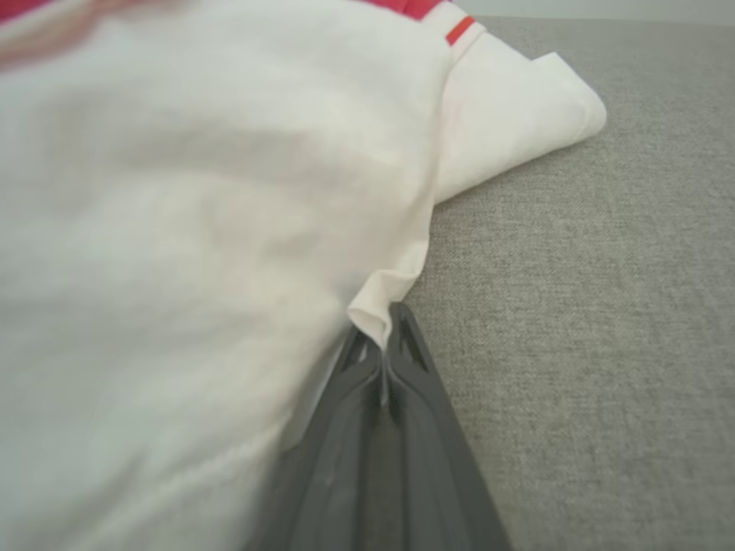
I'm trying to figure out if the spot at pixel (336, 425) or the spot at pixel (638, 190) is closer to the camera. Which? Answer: The spot at pixel (336, 425), by the look of it.
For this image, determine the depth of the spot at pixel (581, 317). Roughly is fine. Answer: I'd estimate 9 centimetres.
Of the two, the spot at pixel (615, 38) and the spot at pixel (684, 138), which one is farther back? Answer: The spot at pixel (615, 38), by depth.
